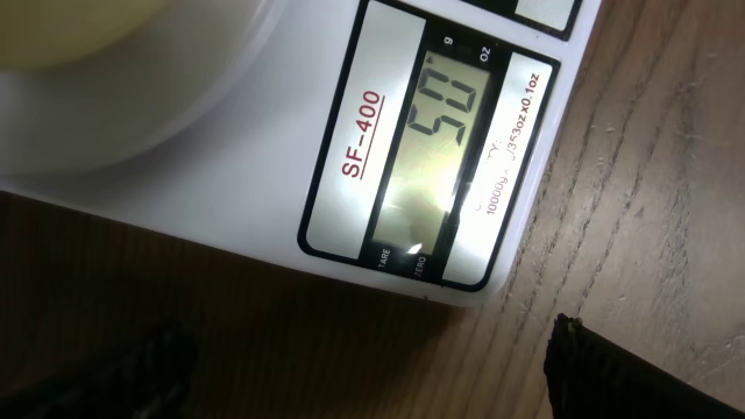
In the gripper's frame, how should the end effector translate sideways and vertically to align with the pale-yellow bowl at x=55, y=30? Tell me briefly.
You'd move 6.2 centimetres left and 7.2 centimetres up.
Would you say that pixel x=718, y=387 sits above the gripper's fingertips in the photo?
No.
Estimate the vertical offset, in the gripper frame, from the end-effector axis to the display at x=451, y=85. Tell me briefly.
Go 5.8 centimetres up.
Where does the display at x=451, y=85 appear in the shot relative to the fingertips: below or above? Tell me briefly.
The display at x=451, y=85 appears above the fingertips in the shot.
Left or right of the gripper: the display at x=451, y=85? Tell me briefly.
Hmm, right.
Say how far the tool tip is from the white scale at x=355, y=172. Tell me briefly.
I'd put it at 4.4 centimetres.
